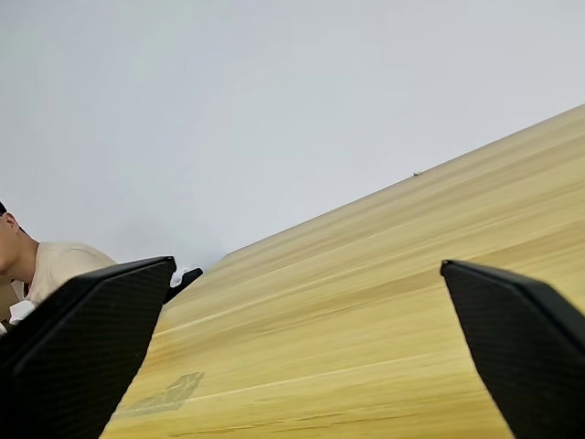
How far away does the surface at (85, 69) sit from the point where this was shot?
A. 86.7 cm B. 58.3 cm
A

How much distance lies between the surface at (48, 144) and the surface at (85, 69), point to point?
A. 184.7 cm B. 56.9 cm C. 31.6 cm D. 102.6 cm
C

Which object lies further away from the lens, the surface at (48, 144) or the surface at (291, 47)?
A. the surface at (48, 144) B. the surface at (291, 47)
A

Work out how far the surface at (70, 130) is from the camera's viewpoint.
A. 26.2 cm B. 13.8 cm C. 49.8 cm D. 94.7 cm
D

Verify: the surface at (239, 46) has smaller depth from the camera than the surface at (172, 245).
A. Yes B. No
A

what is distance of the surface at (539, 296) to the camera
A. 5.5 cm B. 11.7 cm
A

